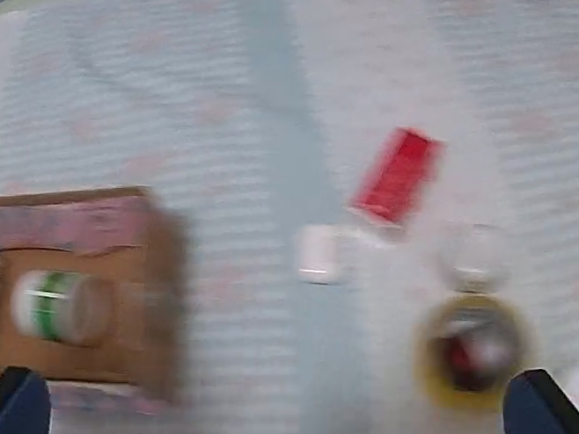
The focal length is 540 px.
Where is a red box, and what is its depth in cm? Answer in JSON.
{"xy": [397, 172], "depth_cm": 48.8}
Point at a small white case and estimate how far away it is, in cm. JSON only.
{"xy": [318, 256], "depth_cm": 48.9}
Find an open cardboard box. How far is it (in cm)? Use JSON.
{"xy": [144, 324], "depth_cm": 40.8}
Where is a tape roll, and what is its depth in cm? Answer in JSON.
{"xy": [474, 350], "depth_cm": 39.5}
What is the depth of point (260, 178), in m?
0.55
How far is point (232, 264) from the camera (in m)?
0.51
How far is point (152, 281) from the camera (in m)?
0.43
